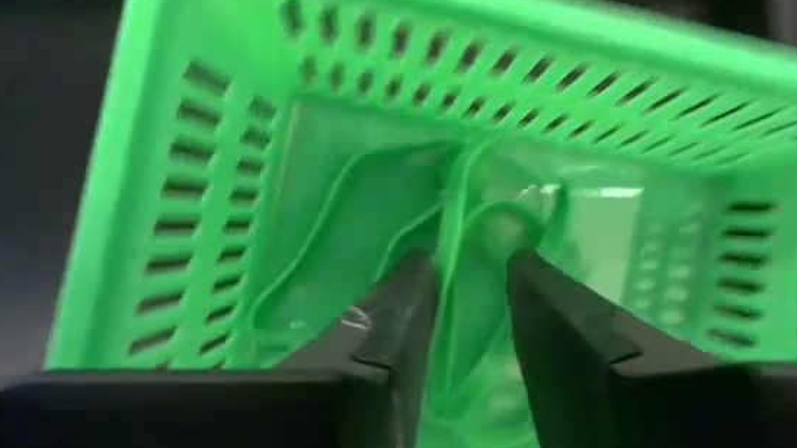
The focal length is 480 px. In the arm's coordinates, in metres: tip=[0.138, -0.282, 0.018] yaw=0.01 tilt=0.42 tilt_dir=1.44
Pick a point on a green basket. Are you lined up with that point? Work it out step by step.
Green basket: pixel (450, 182)
Where the gripper would land: (467, 267)
Offset right in the image: about -0.005 m
Offset up in the image: about 0.024 m
Image right, in the arm's axes = (cos(yaw), sin(yaw)) = (cos(0.01), sin(0.01)) = (1.000, 0.010)
Image up, in the arm's axes = (-sin(yaw), cos(yaw)) = (-0.010, 1.000)
Move = offset right * image right + offset up * image up = -0.005 * (1.000, 0.010) + 0.024 * (-0.010, 1.000) = (-0.005, 0.024) m
Target = tip + move = (0.138, -0.282) + (-0.005, 0.024) = (0.133, -0.258) m
Distance to move = sqrt((-0.005)^2 + 0.024^2) = 0.025 m
Lined up (within 0.02 m)? 0.025 >= 0.02, so no
